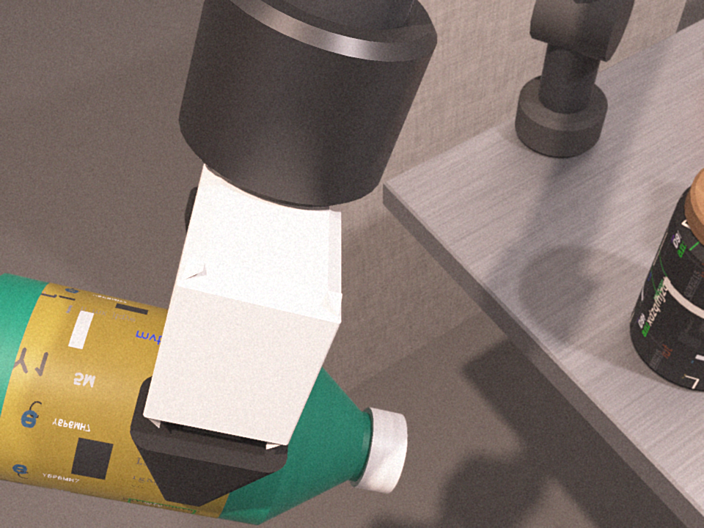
### What's the distance to the point at x=530, y=111 from the camera position in inches? Just the number.
25.2

### Roughly how far is the point at x=143, y=439 from the point at x=566, y=136 in the actual scene in inches? Just the number.
19.3

### Give the depth of the point at x=236, y=419 relative to the camera. Give it in inches. Just the number.
8.3

### Tell me how much more distant the point at x=566, y=136 is than the point at x=143, y=439. Give it in inches. Just the number.
16.3

### farther from camera: the point at x=290, y=380 or the point at x=691, y=246?
point at x=691, y=246

### What's the distance to the point at x=703, y=254 from the camera position in inches? Just the number.
17.5

